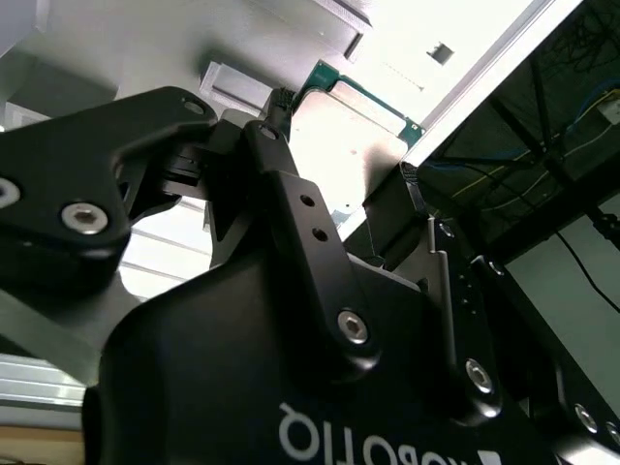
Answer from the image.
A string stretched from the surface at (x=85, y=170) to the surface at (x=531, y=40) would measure 22.3 centimeters.
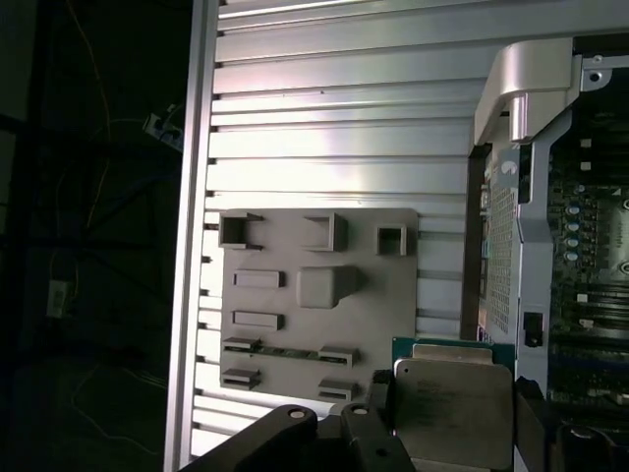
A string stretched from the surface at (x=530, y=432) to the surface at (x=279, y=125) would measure 39.1 centimeters.
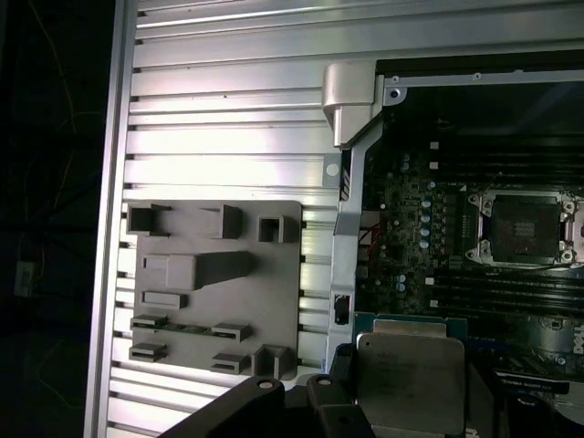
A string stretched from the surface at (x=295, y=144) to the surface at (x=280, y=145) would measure 1.8 centimeters.
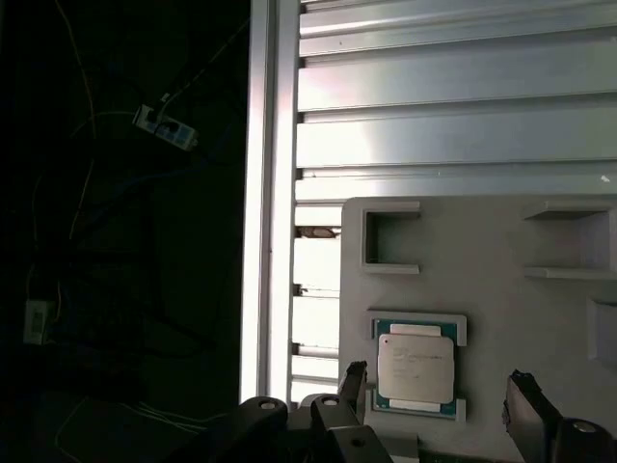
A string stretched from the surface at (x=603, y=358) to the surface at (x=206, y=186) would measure 107.6 centimeters.
